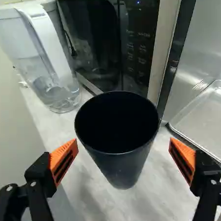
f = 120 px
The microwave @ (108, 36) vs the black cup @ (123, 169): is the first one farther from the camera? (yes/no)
Yes
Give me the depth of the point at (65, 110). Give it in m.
Its depth is about 0.360 m.
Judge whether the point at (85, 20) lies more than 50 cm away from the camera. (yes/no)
No
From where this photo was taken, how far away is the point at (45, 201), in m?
Approximately 0.091 m.
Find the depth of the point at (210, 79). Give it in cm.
The camera is 32.2 cm from the point at (210, 79).
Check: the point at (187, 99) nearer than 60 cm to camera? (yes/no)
Yes
